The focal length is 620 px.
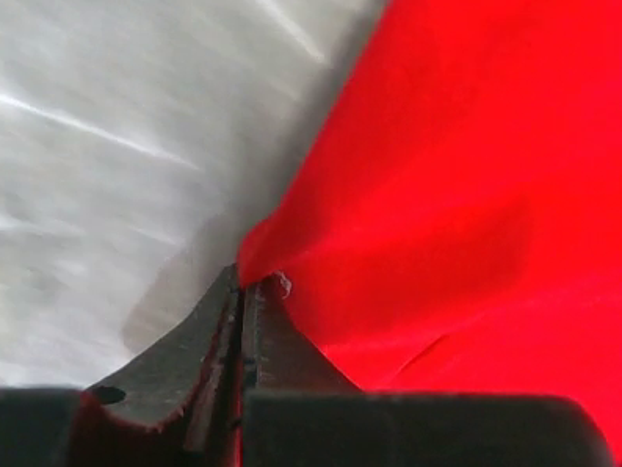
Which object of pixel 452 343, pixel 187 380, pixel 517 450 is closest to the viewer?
pixel 517 450

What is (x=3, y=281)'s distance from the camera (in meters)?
0.166

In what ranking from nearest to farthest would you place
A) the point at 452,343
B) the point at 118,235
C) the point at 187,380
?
the point at 187,380, the point at 118,235, the point at 452,343

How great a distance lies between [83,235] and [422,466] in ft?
0.468

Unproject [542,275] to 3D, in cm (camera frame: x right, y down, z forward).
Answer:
(5.9, 1.0, 16.1)

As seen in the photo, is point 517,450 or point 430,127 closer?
point 517,450

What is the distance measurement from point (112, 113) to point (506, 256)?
0.340 feet

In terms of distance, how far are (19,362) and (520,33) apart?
166mm

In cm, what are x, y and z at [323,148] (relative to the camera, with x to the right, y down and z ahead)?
(0.3, -2.0, 14.4)

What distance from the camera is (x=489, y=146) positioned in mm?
144

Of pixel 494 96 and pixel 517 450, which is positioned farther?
pixel 494 96

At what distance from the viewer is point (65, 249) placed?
16.1 centimetres

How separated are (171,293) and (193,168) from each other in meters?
0.042

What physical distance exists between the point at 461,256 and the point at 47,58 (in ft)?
0.363

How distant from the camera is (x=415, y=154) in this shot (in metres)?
0.143

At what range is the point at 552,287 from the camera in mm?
164

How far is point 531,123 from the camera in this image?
14.2 centimetres

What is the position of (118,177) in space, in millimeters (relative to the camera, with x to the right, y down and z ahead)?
(-48, -14, 149)

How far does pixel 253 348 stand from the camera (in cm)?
9.4

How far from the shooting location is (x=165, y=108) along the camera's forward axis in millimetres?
139

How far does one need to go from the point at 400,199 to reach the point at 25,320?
0.112 metres

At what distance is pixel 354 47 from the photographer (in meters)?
0.134
